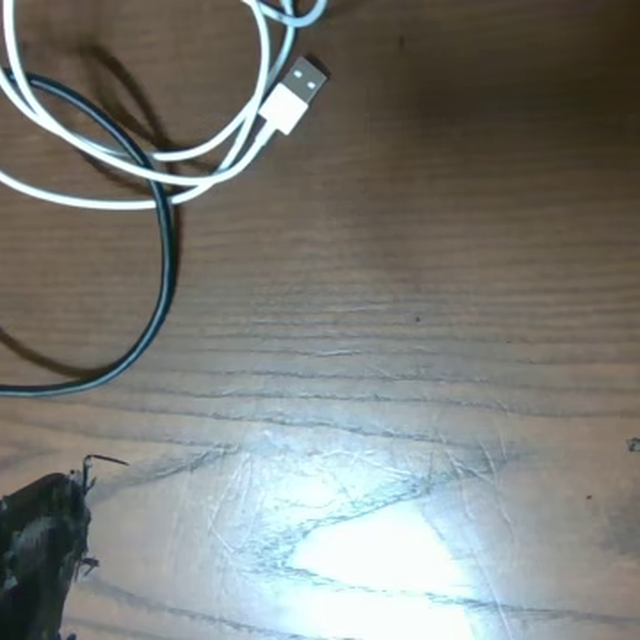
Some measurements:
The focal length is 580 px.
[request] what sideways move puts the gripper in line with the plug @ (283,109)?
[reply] 0.029 m left
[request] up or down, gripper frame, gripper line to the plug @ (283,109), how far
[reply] 0.053 m up
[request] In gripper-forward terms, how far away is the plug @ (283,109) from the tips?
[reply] approx. 0.151 m
